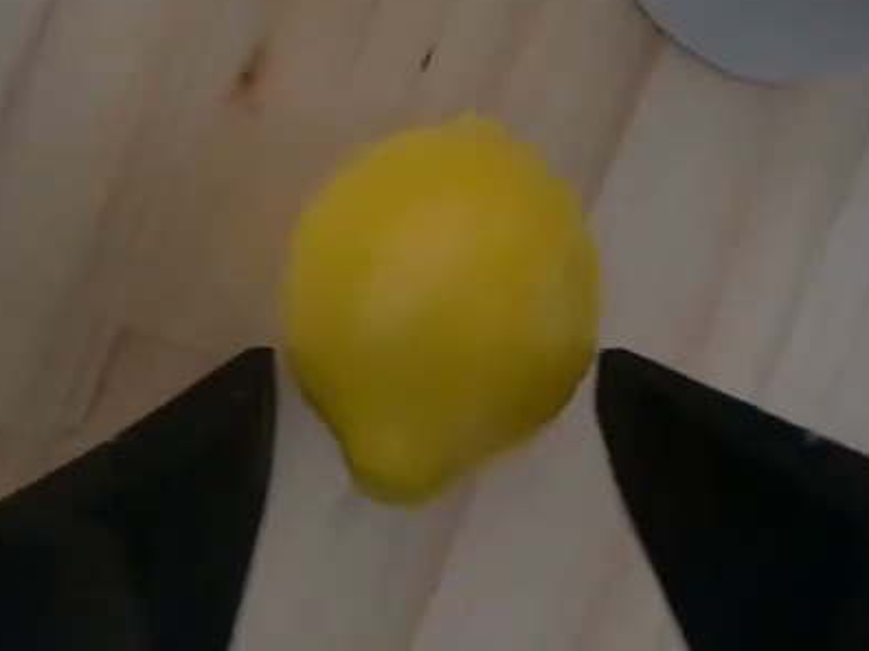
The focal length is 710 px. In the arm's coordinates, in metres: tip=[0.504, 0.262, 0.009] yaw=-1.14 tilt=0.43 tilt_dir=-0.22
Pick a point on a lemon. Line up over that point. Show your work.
Lemon: at (442, 301)
Spot straight below the gripper: (441, 387)
Offset right in the image ≈ -0.005 m
Offset up in the image ≈ 0.015 m
Image right, in the arm's axes = (cos(yaw), sin(yaw)) = (cos(-1.14), sin(-1.14)) = (0.418, -0.909)
Image up, in the arm's axes = (-sin(yaw), cos(yaw)) = (0.909, 0.418)
Move = offset right * image right + offset up * image up = -0.005 * (0.418, -0.909) + 0.015 * (0.909, 0.418) = (0.012, 0.011) m
Target = tip + move = (0.504, 0.262) + (0.012, 0.011) = (0.516, 0.273) m
Distance to move = sqrt(0.012^2 + 0.011^2) = 0.016 m
Lined up already (within 0.02 m)? 0.016 < 0.02, so yes
